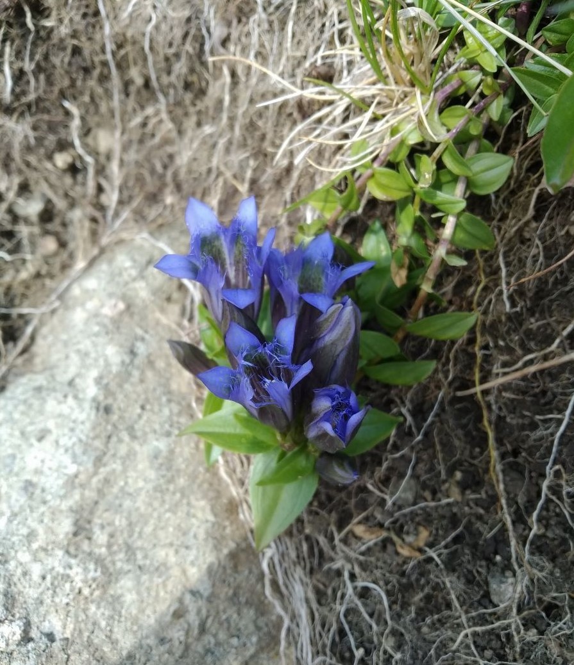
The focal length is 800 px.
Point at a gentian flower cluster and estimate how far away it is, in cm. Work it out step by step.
Position in the image: (299, 327)
Edge pixels: (193, 198), (354, 476)
Apparent span = sqrt((354 - 193)**2 + (476 - 198)**2) = 321 px
Real span ~ 10.7 cm
Depth = focal length * real span / apparent span = 800 * 10.7 / 321 = 26.7 cm
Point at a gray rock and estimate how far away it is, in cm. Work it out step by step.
Position in the image: (501, 587)
Edge pixels: (499, 571), (501, 605)
Apparent span = sqrt((501 - 499)**2 + (605 - 571)**2) = 34 px
Real span ~ 1.2 cm
Depth = focal length * real span / apparent span = 800 * 1.2 / 34 = 28.2 cm
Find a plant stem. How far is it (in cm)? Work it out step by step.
Position in the image: (440, 248)
Edge pixels: (400, 339), (478, 140)
Apparent span = sqrt((478 - 400)**2 + (339 - 140)**2) = 214 px
Real span ~ 7.6 cm
Depth = focal length * real span / apparent span = 800 * 7.6 / 214 = 28.4 cm
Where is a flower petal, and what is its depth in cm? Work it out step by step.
Position in the image: (245, 220)
Edge pixels: (245, 234), (249, 196)
Apparent span = sqrt((249 - 245)**2 + (234 - 196)**2) = 38 px
Real span ~ 1.4 cm
Depth = focal length * real span / apparent span = 800 * 1.4 / 38 = 29.5 cm
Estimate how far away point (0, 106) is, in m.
0.34
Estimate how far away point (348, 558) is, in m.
0.30
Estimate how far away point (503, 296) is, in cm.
28.7
